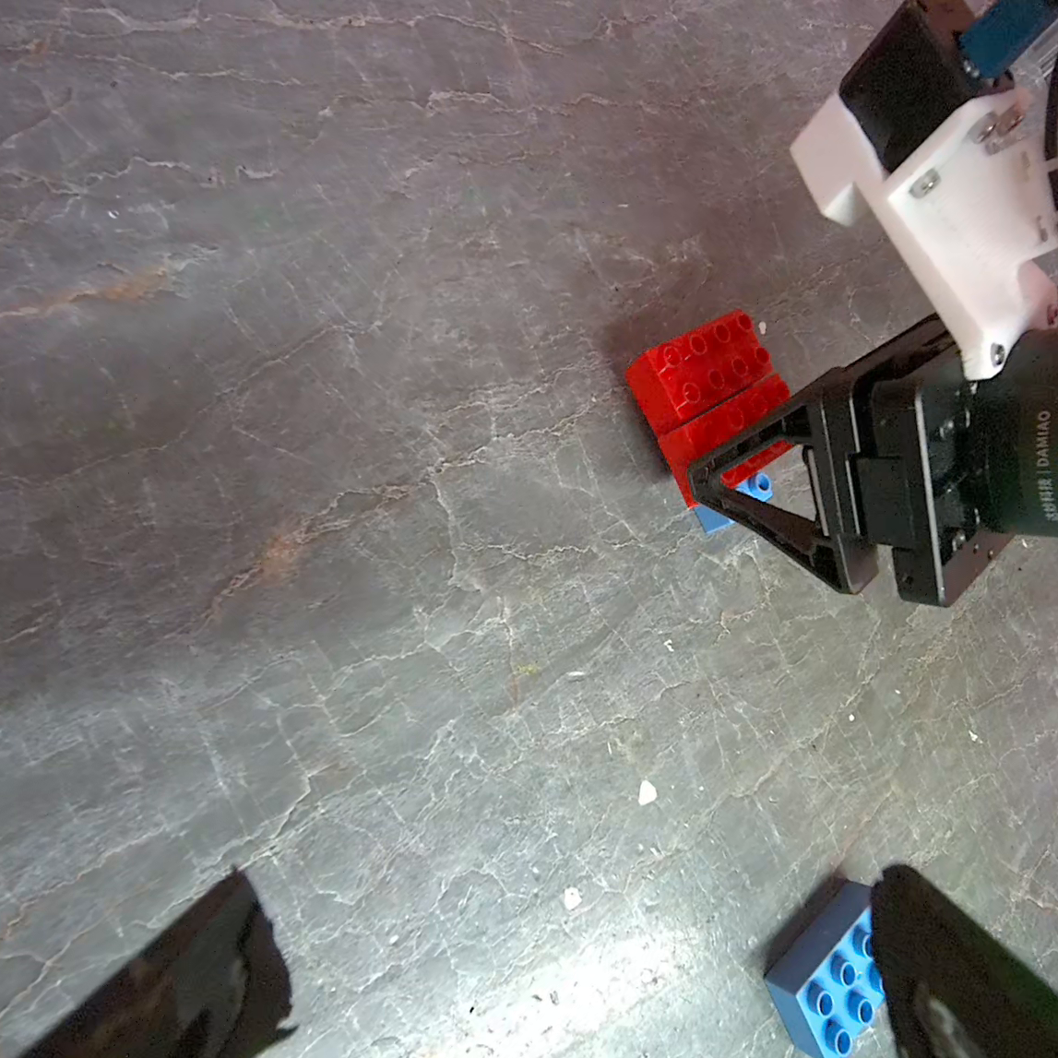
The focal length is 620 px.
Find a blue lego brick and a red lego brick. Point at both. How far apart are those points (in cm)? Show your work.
Blue lego brick: at (824, 981), depth ~ 25.5 cm
Red lego brick: at (688, 374), depth ~ 27.1 cm
Gap across the image ~ 24.2 cm
Depth gap = 27.1 - 25.5 = 1.6 cm
Distance = sqrt(gap across the image**2 + depth gap**2) = sqrt(24.2**2 + 1.6**2) = 24.3 cm
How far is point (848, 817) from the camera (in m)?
0.302
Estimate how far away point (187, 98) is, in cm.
23.7
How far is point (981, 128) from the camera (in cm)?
17.0
